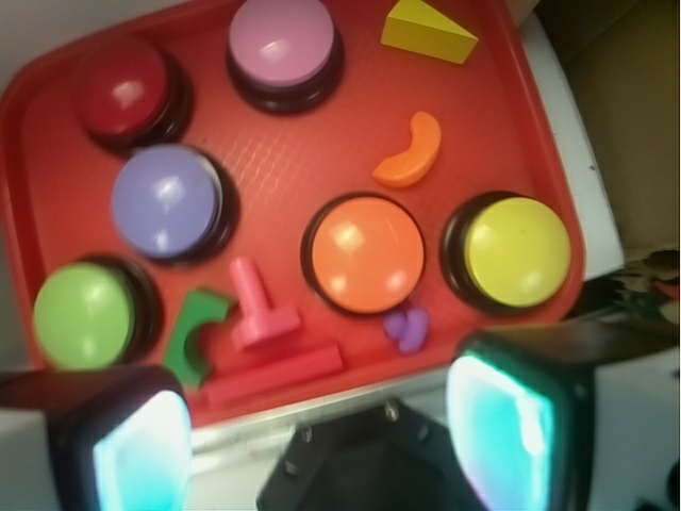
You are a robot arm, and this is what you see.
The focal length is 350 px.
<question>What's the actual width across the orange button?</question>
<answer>Around 3.1 inches</answer>
